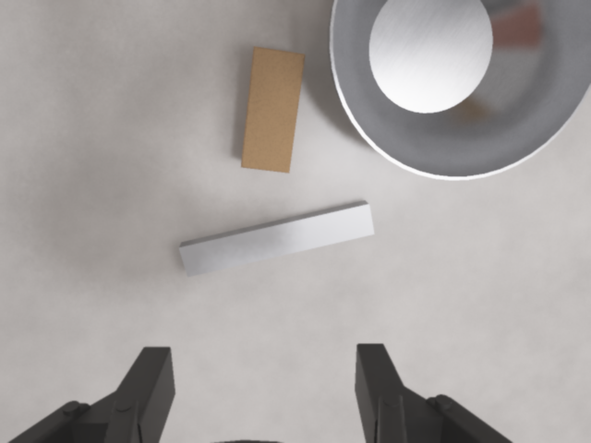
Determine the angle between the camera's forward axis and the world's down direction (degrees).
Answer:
17
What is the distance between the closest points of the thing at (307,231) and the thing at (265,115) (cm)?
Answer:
3
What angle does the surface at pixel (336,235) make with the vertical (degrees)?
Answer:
90
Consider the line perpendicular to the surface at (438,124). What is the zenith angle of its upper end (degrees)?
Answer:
36
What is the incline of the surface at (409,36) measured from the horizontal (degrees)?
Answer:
0
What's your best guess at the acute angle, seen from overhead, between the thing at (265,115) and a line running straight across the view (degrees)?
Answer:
82
